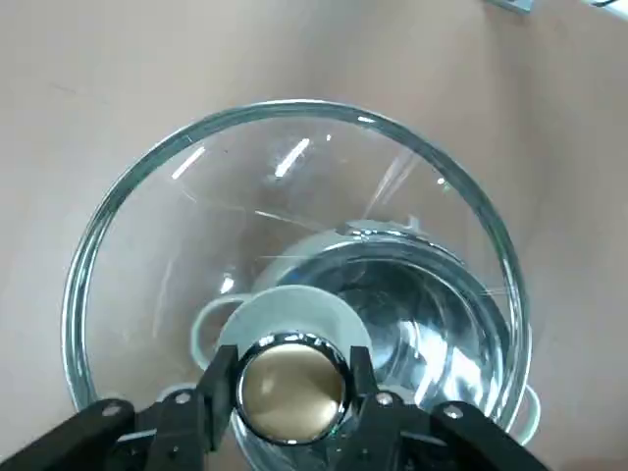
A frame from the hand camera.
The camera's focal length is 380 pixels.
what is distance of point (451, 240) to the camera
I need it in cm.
approx. 39.8 cm
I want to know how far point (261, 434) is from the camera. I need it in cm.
approx. 12.9 cm
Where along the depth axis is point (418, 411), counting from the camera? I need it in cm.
approx. 10.6 cm
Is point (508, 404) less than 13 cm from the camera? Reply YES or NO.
NO
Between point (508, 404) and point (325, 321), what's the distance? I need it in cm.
approx. 11.7 cm
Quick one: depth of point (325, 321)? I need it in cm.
approx. 15.0 cm
